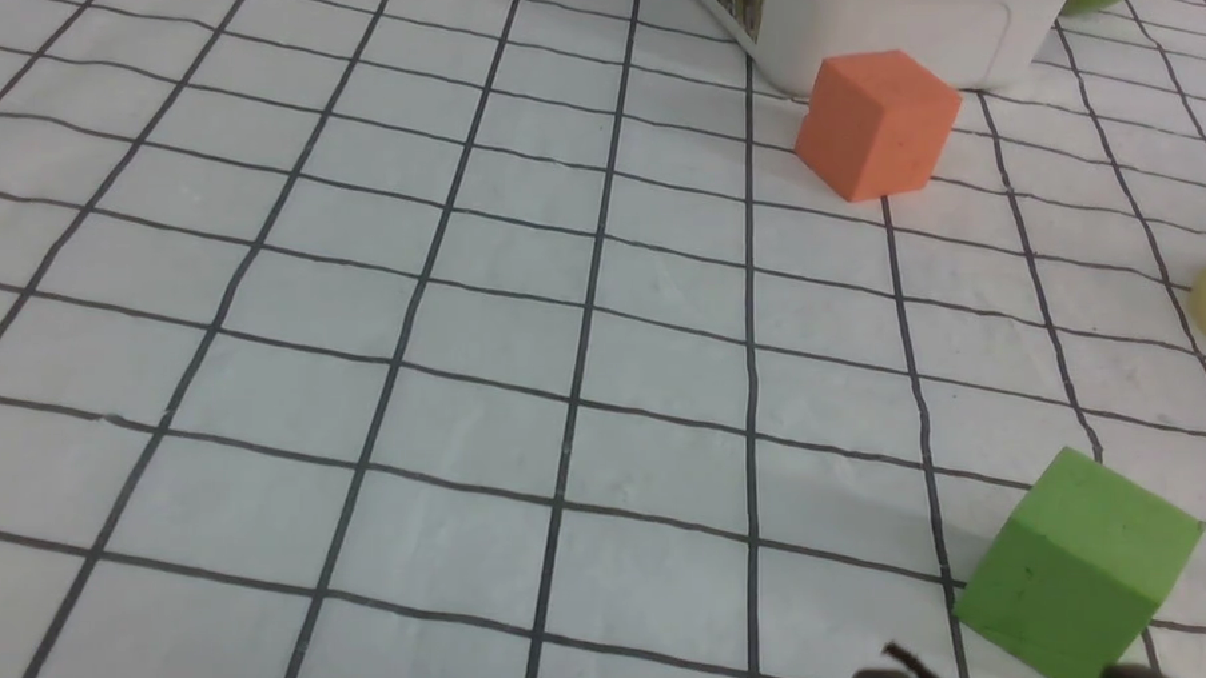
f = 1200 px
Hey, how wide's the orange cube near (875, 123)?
Around 4.8 centimeters.
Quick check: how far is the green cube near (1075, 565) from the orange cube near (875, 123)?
Around 19.4 centimeters.
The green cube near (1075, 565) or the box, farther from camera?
The box.
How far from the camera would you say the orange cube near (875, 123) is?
Around 39.7 centimeters.
